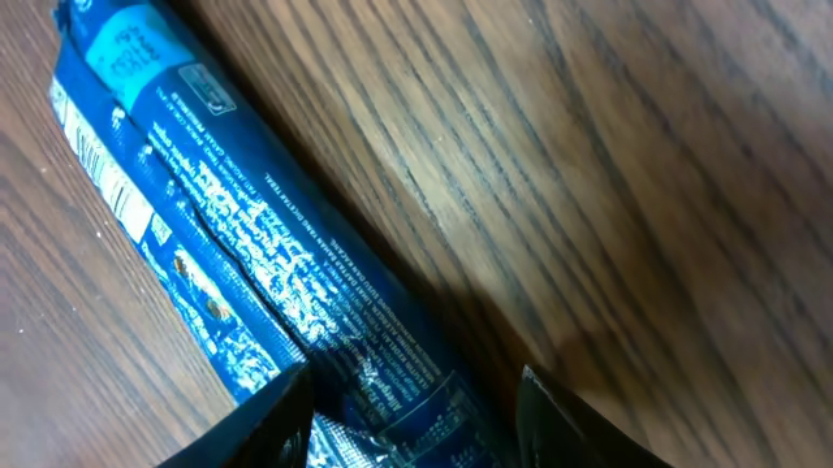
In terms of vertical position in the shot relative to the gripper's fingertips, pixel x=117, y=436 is further down.
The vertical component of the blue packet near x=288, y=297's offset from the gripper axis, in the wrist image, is 0.7 in up.
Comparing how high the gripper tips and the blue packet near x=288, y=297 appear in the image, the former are lower.
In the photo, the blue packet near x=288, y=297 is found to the left of the gripper.
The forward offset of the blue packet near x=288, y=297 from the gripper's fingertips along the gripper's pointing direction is 0.3 in.
